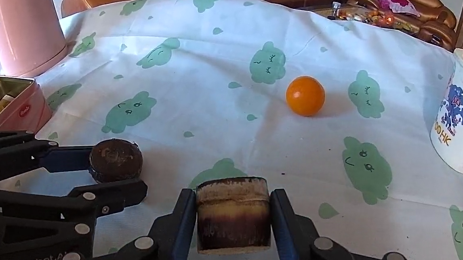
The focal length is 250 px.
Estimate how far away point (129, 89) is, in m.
0.262
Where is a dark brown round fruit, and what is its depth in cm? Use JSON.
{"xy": [114, 159], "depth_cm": 15.7}
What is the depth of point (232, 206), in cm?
10.2
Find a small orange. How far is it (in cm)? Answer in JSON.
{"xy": [305, 93], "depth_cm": 21.1}
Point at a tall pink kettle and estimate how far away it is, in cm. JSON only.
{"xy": [29, 40], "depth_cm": 28.2}
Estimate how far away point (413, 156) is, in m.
0.183
